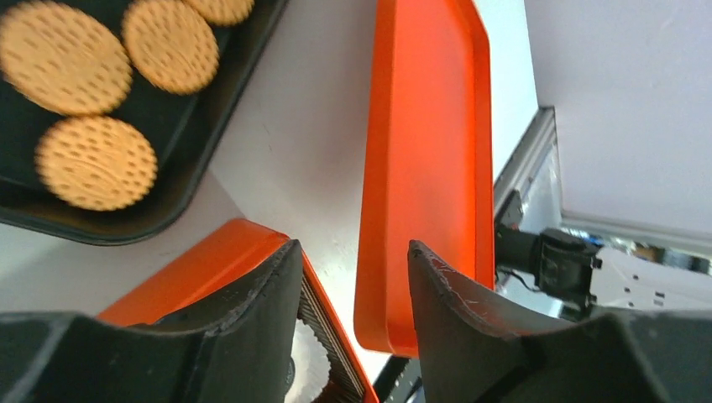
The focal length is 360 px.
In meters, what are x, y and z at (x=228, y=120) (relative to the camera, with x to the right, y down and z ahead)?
(-0.076, -0.049, 0.213)

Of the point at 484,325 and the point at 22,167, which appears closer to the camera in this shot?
the point at 484,325

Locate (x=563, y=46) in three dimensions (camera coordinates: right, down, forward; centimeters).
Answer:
(34.8, -26.4, 60.5)

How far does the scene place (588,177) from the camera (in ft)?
2.48

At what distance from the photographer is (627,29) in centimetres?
53.9

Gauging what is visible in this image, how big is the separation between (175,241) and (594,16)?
0.66m

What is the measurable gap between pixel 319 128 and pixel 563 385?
0.876 feet

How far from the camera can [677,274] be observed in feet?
1.32

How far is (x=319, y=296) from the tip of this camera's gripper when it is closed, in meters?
0.10

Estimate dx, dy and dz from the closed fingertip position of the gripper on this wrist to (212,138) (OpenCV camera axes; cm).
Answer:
(-8.2, -5.4, 5.8)

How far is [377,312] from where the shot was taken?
0.17 meters

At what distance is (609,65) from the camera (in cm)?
58.7

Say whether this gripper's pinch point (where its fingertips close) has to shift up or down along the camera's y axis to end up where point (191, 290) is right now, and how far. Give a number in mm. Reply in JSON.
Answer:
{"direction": "down", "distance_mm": 27}

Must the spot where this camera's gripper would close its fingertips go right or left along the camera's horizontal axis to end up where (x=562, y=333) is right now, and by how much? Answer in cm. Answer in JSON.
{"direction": "right", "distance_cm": 2.5}

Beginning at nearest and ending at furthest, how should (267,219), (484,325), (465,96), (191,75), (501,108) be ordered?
(484,325), (191,75), (267,219), (465,96), (501,108)

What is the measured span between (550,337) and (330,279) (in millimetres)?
291

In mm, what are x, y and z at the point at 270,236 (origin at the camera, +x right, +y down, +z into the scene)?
(-51, 20, 210)

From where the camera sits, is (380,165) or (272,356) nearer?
(272,356)

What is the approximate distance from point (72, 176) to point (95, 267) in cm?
5.3

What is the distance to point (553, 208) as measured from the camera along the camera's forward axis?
790 mm

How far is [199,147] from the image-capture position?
0.680ft

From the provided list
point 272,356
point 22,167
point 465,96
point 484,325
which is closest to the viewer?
point 484,325

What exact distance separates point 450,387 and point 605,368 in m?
0.05

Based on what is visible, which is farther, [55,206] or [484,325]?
[55,206]

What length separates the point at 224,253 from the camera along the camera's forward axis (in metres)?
0.21

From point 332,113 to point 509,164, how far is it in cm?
42.1

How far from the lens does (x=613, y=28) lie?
0.55 meters
